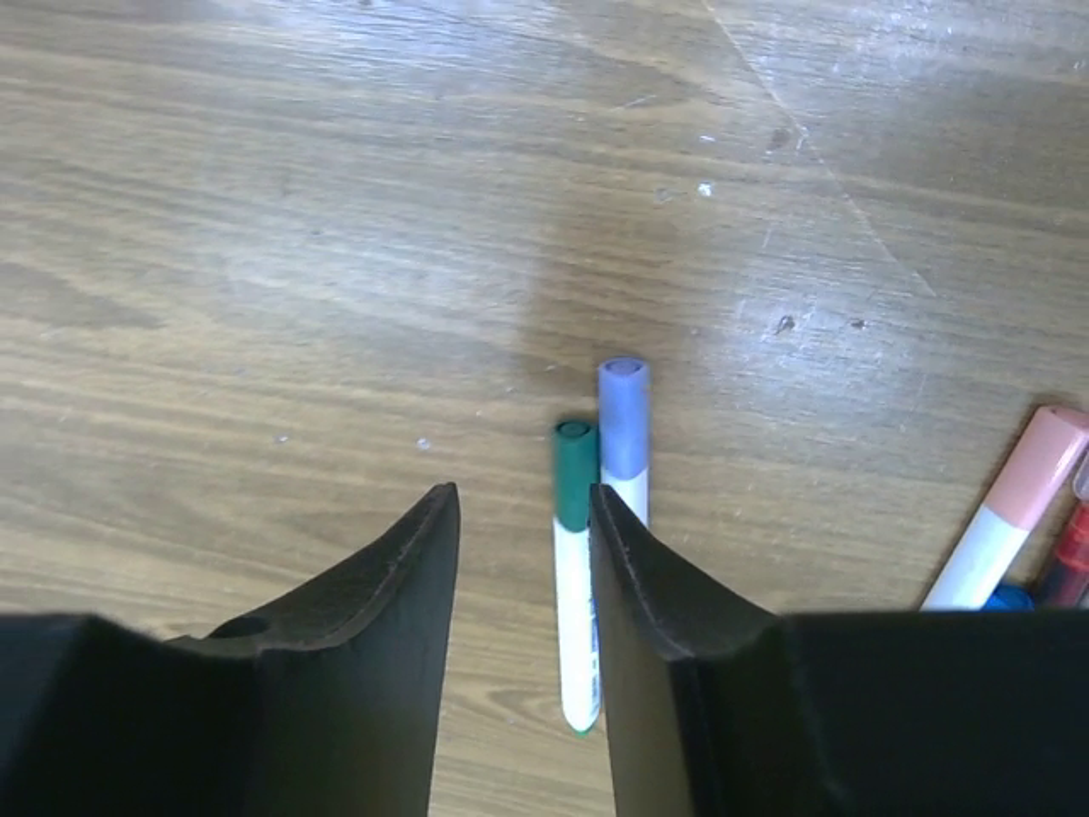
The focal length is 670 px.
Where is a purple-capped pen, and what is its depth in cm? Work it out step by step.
Position in the image: (623, 433)
Opposite edges: (599, 441), (650, 441)
Span in the image = 650 - 599 = 51 px
Actual span ≈ 1.4 cm
Depth = focal length × actual span / span in the image = 670 × 1.4 / 51 = 18.4 cm
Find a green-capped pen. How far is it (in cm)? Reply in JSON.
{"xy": [575, 579], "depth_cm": 20.3}
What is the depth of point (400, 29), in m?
0.143
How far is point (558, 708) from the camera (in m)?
0.245
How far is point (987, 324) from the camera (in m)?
0.156
